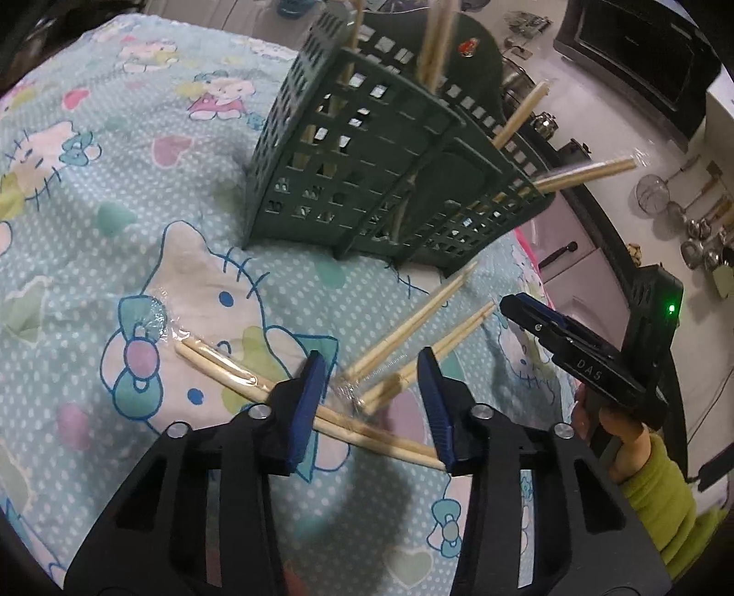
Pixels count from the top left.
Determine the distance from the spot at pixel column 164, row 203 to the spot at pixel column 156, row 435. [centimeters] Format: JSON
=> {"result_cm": 10.8}
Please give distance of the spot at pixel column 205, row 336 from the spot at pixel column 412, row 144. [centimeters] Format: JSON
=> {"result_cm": 11.6}
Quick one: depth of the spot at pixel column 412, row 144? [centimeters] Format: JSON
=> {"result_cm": 10.6}
